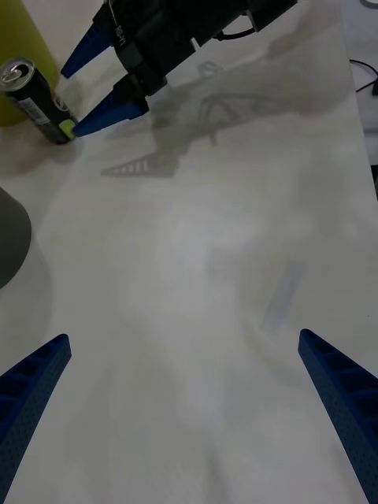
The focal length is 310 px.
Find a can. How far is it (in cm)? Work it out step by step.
Pixel: (21, 81)
Endpoints: (24, 112), (52, 90)
Span in the image = sqrt((52 - 24)^2 + (112 - 90)^2) = 36 px
Actual span: about 4.5 cm
Distance from the camera = focal length * actual span / span in the image = 310 * 4.5 / 36 = 38.8 cm
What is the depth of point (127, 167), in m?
0.418
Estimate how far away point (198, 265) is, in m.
0.354
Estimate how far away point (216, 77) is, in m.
0.430
